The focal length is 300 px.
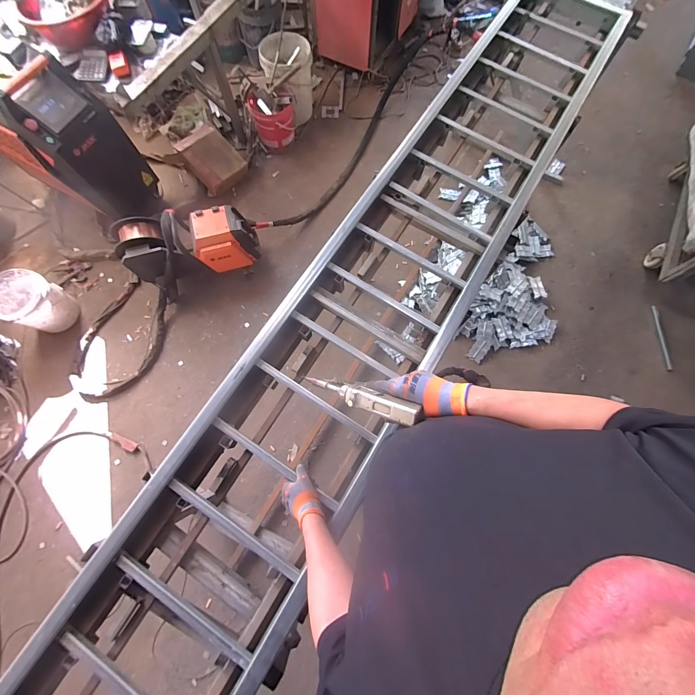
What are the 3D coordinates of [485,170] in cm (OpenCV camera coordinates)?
(99.4, -127.5, 219.2)

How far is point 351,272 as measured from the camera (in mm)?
924

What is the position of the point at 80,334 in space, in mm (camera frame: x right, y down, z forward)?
(-1610, -80, 1834)

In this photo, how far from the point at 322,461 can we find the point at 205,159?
200.4 cm

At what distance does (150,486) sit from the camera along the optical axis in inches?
28.27

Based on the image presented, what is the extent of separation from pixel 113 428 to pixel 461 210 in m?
2.457

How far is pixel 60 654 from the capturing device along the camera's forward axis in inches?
25.70

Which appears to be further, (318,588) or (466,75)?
(466,75)

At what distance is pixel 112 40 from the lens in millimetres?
1392

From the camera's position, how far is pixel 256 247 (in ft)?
5.515

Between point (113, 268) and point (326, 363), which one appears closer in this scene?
point (326, 363)

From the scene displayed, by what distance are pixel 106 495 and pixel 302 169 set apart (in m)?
2.312

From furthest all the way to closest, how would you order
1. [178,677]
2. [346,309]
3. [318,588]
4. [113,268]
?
1. [113,268]
2. [178,677]
3. [346,309]
4. [318,588]

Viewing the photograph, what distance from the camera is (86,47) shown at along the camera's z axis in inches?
55.37

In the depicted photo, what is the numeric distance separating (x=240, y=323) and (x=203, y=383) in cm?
40.6

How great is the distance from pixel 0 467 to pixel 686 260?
3.814 metres

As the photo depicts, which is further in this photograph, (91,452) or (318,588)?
(91,452)

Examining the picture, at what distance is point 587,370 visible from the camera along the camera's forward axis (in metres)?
1.799

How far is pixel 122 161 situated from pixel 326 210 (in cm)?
120.4

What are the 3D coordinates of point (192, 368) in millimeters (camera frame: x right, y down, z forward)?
(-895, 121, 1758)

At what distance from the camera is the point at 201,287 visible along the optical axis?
1.752 meters

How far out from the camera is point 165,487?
2.360ft

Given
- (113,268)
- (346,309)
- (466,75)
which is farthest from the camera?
(113,268)
